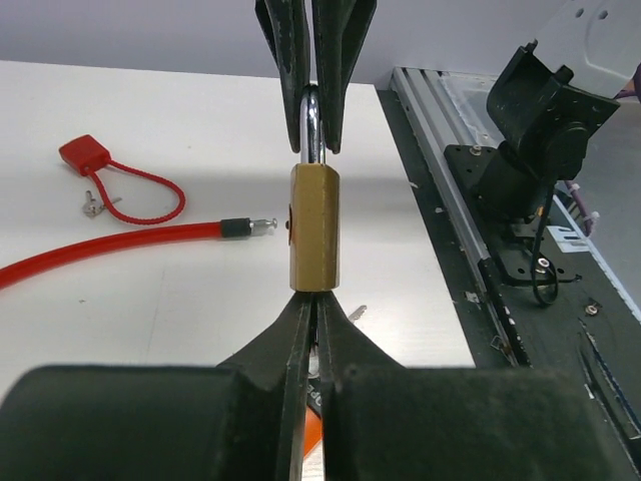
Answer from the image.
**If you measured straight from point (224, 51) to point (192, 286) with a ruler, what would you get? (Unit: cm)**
40.4

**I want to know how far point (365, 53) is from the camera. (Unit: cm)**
58.6

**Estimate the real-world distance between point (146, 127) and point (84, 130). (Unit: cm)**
6.4

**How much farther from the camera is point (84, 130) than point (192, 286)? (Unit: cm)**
11.1

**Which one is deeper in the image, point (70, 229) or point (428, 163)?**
point (428, 163)

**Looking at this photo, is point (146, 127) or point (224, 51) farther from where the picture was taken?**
point (224, 51)

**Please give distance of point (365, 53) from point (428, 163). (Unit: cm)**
22.9

